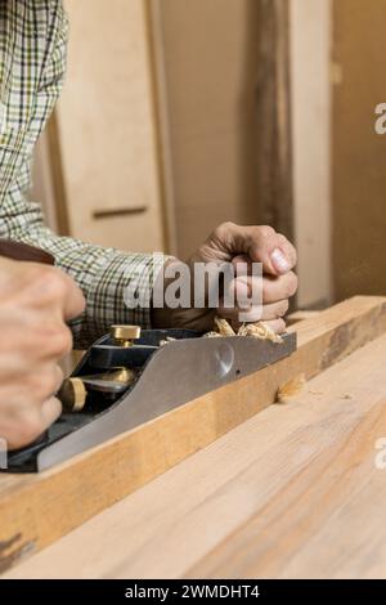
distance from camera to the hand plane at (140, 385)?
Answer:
81.0 cm
